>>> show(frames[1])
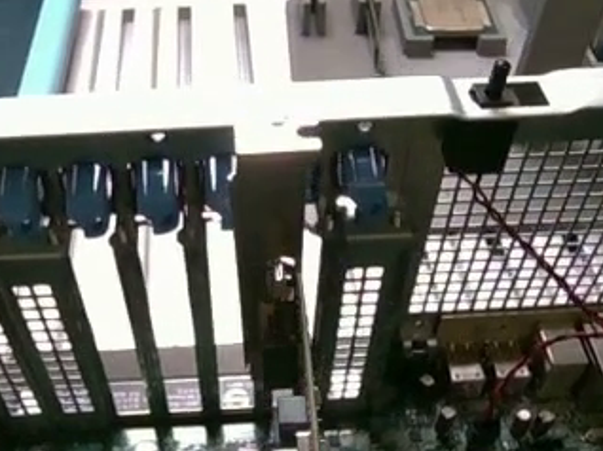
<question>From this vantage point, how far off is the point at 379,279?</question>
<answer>About 23.6 centimetres.</answer>
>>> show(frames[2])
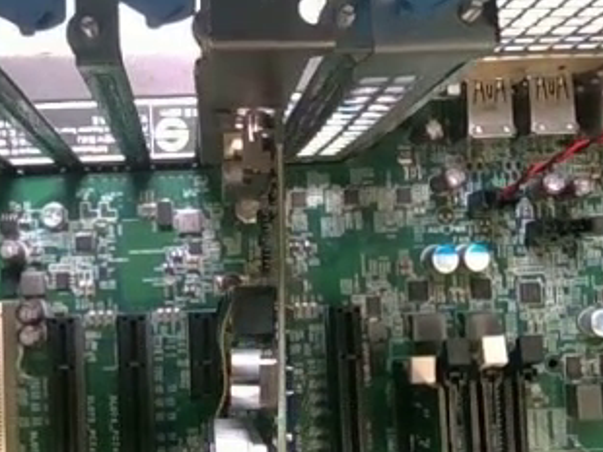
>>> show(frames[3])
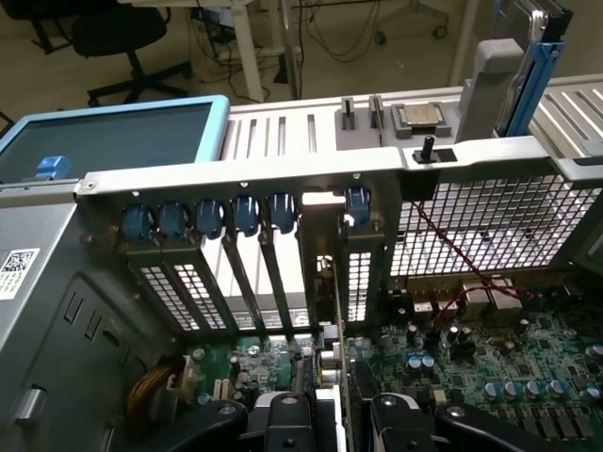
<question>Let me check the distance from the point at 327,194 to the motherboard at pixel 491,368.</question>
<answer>About 17.2 centimetres.</answer>
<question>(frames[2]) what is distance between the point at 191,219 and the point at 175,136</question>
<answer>About 2.6 centimetres.</answer>
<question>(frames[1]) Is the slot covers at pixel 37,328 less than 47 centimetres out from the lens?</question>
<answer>Yes.</answer>
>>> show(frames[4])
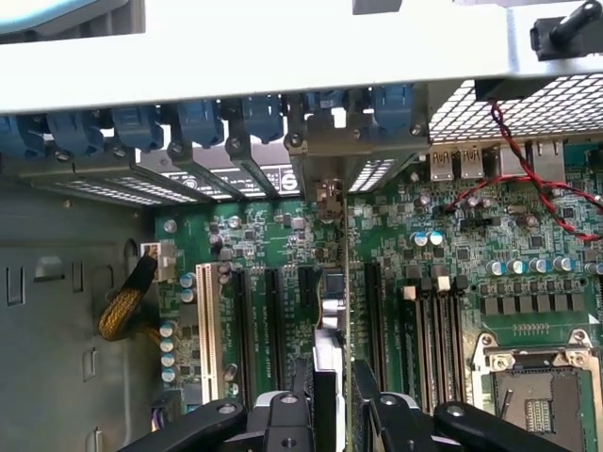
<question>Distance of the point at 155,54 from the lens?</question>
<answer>About 8.6 centimetres.</answer>
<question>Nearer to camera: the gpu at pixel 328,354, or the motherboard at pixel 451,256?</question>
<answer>The gpu.</answer>
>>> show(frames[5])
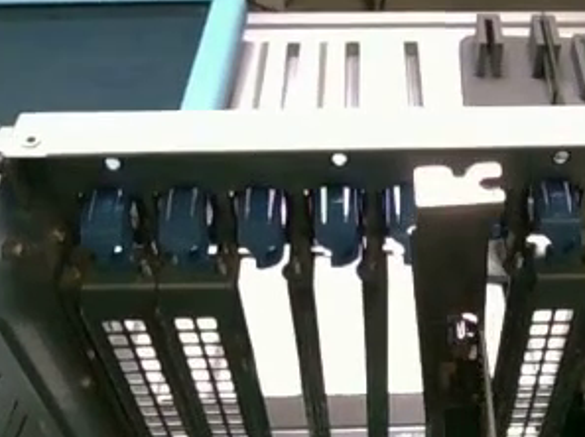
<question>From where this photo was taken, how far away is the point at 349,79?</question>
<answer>About 50.4 centimetres.</answer>
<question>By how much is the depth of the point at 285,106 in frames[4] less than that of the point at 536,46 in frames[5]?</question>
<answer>35.6 centimetres.</answer>
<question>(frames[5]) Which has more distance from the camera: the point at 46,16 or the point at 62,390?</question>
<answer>The point at 46,16.</answer>
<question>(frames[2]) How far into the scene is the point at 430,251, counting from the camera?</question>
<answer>About 23.4 centimetres.</answer>
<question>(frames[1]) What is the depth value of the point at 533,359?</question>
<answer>About 30.8 centimetres.</answer>
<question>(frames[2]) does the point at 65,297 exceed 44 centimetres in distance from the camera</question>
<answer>No.</answer>
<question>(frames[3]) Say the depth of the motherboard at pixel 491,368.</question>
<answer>About 25.2 centimetres.</answer>
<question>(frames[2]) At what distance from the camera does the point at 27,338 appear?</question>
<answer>About 20.8 centimetres.</answer>
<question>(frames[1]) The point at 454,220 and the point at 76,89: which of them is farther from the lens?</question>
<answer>The point at 76,89.</answer>
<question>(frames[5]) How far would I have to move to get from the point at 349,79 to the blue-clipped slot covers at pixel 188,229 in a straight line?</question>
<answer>About 31.5 centimetres.</answer>
